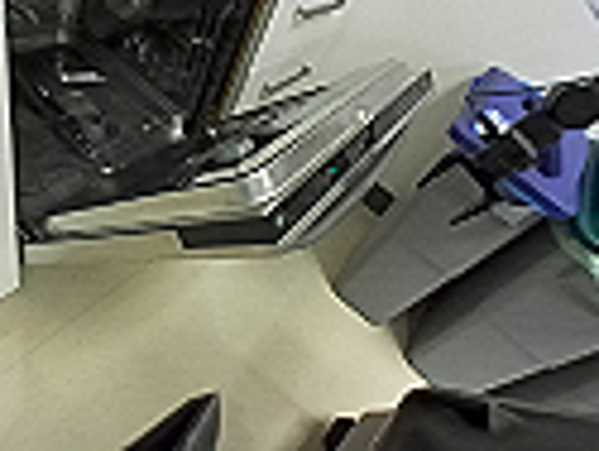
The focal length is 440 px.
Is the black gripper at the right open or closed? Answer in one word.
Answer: Open
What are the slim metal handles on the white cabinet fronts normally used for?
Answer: Pulling them open
Looking at this photo, would you say the surface at [371, 328] is nearer to the camera than the dishwasher door near [270, 160]? (yes/no)
Answer: no
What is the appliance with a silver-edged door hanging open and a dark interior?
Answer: A dishwasher
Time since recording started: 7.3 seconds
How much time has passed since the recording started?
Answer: 7.3 seconds have passed since the recording started.
Which would the camera see as farther away: the surface at [74, 290] or the surface at [265, 309]?
Answer: the surface at [265, 309]
